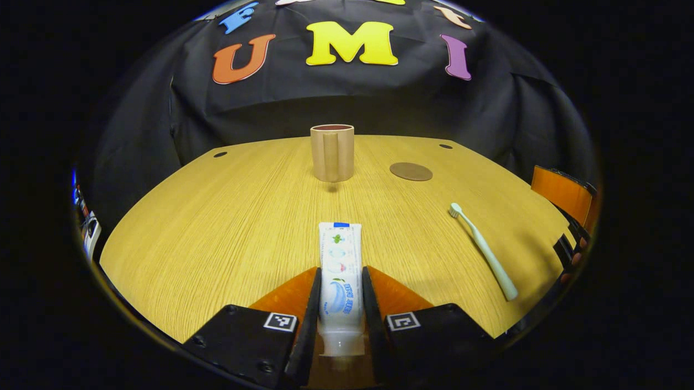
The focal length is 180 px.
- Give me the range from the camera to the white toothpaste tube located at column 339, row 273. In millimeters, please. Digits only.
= 124
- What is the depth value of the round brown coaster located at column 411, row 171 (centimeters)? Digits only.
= 33.5
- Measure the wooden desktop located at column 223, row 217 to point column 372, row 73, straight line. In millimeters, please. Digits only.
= 695
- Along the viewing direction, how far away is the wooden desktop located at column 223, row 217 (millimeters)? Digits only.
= 207
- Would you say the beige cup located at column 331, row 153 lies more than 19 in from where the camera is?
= No.
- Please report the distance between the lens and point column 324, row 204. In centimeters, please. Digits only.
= 24.3
